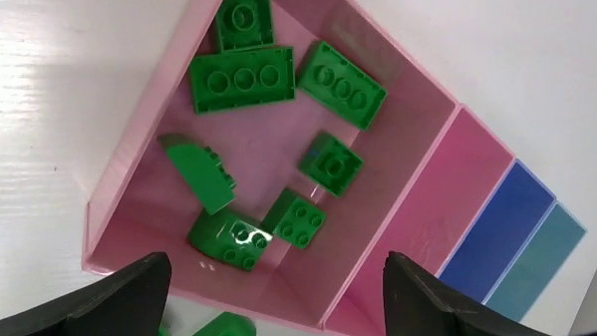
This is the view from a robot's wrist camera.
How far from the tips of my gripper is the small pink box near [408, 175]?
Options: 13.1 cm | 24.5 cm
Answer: 13.1 cm
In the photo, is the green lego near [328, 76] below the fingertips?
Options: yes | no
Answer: no
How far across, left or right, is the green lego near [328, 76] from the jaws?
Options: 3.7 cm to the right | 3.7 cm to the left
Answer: 3.7 cm to the right
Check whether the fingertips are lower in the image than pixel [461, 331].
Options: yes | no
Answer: no
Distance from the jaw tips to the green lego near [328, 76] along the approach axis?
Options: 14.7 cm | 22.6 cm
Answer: 14.7 cm
